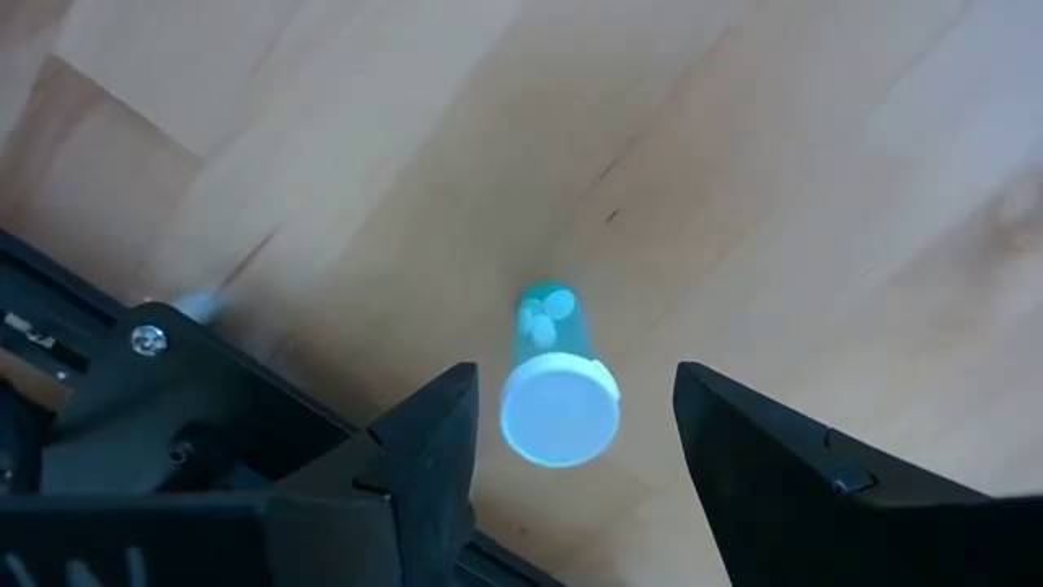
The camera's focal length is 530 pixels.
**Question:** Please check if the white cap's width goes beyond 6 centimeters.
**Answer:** Nope

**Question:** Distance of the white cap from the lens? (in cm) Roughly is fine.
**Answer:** ~12 centimeters

